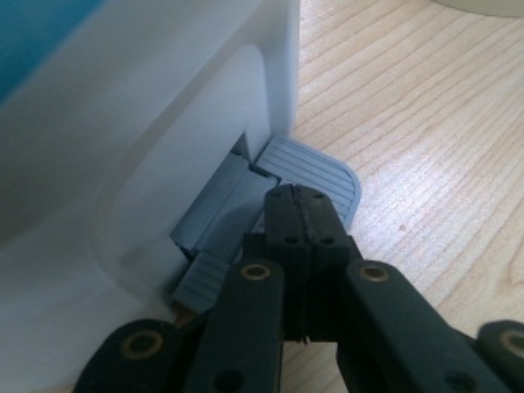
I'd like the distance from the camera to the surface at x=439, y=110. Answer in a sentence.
The estimated depth of the surface at x=439, y=110 from the camera is 14.2 cm.
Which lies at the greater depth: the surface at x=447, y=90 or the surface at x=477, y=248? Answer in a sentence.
Of the two, the surface at x=447, y=90 and the surface at x=477, y=248, the farther is the surface at x=447, y=90.
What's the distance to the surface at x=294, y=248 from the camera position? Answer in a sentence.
Judging by eye, the surface at x=294, y=248 is 7.4 cm from the camera.
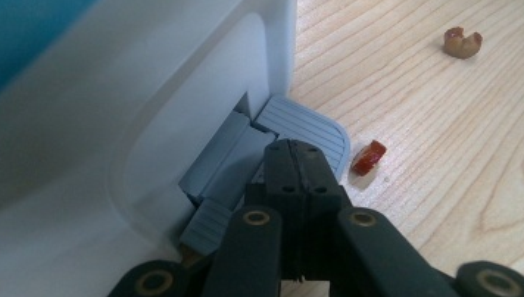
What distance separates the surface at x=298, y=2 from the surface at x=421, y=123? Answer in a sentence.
Measured point to point, the surface at x=298, y=2 and the surface at x=421, y=123 are 9.1 cm apart.
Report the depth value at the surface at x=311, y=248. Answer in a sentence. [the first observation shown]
Along the camera's viewing axis, the surface at x=311, y=248 is 7.5 cm out.
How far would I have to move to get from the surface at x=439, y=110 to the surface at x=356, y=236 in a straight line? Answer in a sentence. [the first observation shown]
The actual distance between the surface at x=439, y=110 and the surface at x=356, y=236 is close to 6.5 cm.
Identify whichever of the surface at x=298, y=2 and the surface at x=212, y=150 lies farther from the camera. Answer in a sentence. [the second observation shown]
From the camera's viewpoint, the farther of the surface at x=298, y=2 and the surface at x=212, y=150 is the surface at x=298, y=2.
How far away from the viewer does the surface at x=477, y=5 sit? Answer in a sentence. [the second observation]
The surface at x=477, y=5 has a depth from the camera of 16.2 cm.
